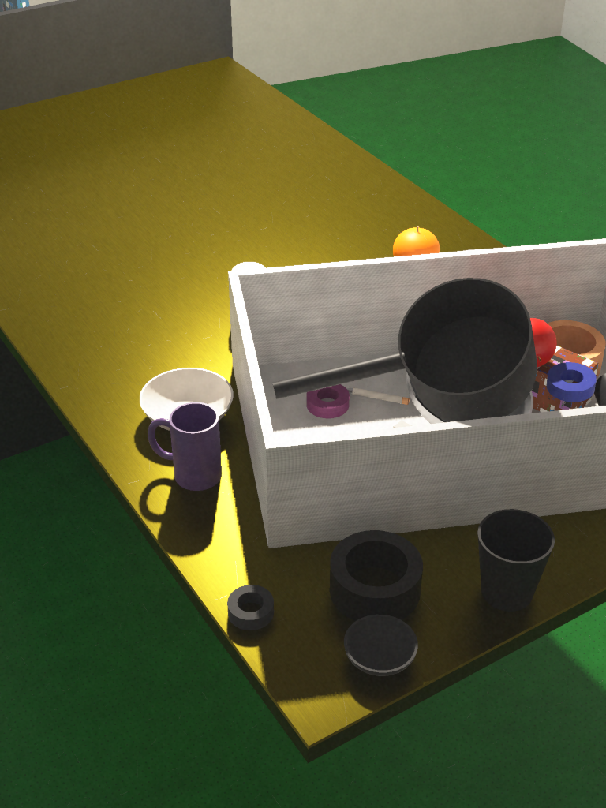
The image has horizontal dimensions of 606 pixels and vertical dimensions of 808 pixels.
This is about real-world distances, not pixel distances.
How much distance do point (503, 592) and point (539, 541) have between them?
77 mm

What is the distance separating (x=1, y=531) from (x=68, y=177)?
38.55 inches

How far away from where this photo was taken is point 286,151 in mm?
2371

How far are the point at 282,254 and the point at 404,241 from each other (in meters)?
0.23

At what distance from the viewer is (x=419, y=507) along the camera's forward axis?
1495 millimetres

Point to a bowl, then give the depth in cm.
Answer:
(185, 390), 173.1 cm

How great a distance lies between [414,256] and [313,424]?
295 millimetres

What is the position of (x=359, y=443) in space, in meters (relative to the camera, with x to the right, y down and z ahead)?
(0.068, 0.048, 1.409)

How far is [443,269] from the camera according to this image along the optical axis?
5.713 feet

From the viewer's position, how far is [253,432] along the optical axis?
154.2cm

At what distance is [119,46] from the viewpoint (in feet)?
8.50

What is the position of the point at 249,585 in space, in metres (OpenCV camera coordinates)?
(-0.065, 0.222, 1.421)

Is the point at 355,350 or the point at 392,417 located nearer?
the point at 392,417

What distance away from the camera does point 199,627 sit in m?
2.60

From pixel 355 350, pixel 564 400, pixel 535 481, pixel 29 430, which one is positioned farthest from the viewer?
pixel 29 430

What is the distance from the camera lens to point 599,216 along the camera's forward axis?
4.04 m

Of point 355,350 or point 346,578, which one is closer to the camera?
point 346,578

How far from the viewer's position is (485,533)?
4.616ft
